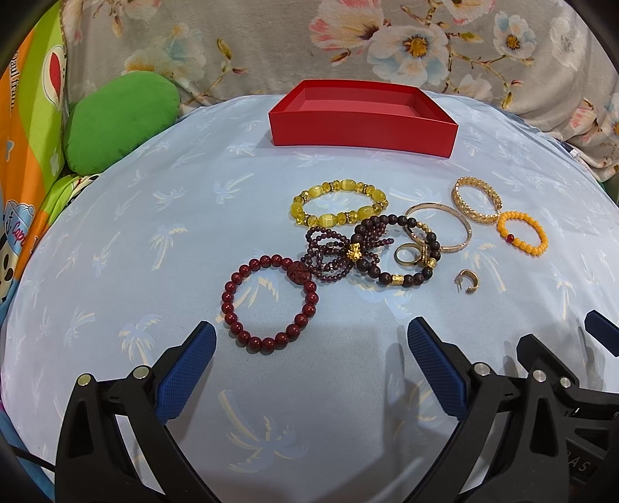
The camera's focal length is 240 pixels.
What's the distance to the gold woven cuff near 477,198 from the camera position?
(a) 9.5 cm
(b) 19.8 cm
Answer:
(b) 19.8 cm
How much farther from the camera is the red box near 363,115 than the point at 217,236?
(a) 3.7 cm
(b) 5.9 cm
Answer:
(b) 5.9 cm
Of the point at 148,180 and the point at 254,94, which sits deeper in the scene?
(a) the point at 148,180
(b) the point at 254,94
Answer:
(b) the point at 254,94
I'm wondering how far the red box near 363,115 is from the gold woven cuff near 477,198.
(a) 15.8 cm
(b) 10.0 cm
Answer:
(a) 15.8 cm
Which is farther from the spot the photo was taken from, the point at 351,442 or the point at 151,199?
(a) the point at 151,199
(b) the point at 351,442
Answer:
(a) the point at 151,199
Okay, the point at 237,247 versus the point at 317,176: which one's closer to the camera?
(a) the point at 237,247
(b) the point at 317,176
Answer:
(a) the point at 237,247
